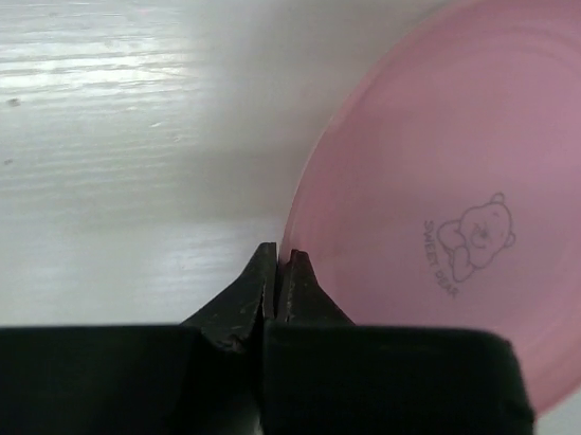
pixel (340,108) distance to camera (metres) ... 0.159
distance pixel (340,108) to pixel (268,302) (metres) ... 0.092
straight-line distance pixel (333,65) to pixel (258,269) (metres) ... 0.087
pixel (73,52) distance to camera (metres) ... 0.144
